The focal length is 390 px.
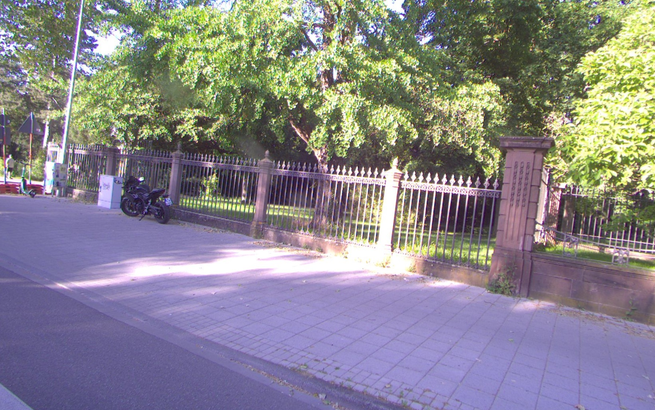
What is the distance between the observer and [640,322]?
19.3ft

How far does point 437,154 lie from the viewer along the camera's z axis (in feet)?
76.7

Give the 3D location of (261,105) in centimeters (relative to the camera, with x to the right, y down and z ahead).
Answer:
(-162, -238, 991)

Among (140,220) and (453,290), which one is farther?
(140,220)

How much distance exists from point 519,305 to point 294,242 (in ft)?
17.3

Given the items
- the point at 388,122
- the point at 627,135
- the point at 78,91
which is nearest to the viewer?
the point at 627,135

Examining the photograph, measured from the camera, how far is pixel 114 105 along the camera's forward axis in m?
17.3

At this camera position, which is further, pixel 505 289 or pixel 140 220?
pixel 140 220

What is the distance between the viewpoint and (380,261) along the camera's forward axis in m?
8.26

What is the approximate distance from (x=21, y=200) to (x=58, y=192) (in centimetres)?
205

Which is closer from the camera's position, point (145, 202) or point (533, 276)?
point (533, 276)

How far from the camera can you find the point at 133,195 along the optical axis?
37.2ft

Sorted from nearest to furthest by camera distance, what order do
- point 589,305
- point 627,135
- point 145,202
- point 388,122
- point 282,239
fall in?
point 627,135 → point 589,305 → point 388,122 → point 282,239 → point 145,202

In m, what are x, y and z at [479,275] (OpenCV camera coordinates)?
(2.85, 1.26, 7.27)

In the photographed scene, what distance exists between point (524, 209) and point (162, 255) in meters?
6.74

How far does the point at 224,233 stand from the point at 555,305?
25.8 ft

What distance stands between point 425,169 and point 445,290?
17.6 m

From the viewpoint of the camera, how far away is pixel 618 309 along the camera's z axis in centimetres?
606

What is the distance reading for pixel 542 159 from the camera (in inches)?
264

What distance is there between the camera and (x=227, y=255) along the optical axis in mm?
8072

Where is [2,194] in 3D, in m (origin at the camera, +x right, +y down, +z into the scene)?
(-11.85, -0.36, 15.01)

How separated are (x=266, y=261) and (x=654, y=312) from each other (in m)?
6.58

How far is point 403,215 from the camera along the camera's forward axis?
27.1 feet
